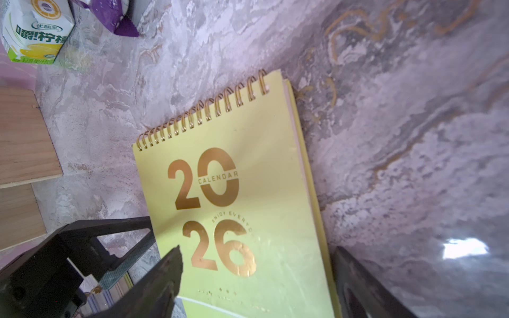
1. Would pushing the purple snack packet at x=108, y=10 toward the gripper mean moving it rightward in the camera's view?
Yes
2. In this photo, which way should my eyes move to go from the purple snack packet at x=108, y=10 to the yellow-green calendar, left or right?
Right
